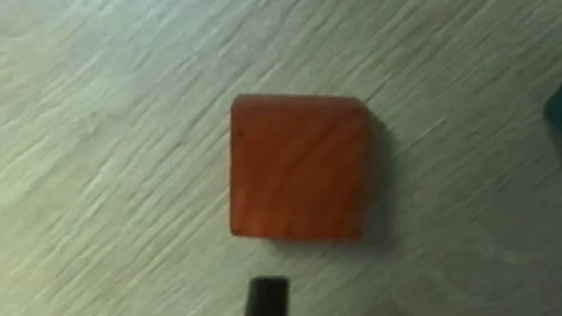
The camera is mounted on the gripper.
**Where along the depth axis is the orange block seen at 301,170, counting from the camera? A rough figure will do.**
About 23 centimetres.

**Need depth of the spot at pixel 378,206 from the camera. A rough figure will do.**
About 27 centimetres.

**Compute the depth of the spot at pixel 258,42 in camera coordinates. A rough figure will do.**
About 26 centimetres.

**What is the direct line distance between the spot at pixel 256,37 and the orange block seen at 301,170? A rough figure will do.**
About 5 centimetres.

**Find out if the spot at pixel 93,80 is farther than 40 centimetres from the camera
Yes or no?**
No.

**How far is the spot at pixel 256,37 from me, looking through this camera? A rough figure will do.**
About 26 centimetres.

